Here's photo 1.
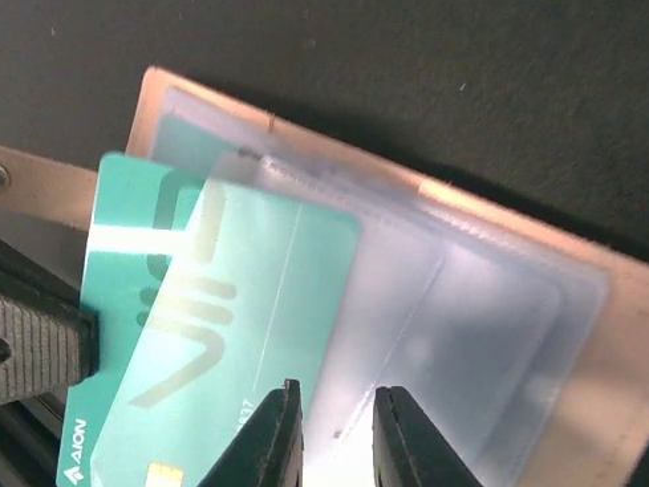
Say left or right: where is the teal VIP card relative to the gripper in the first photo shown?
left
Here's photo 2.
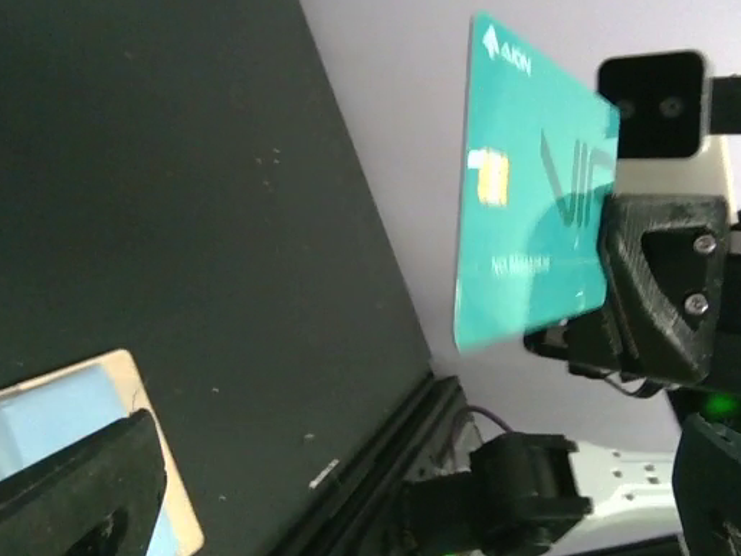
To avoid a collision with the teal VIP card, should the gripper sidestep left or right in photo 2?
left
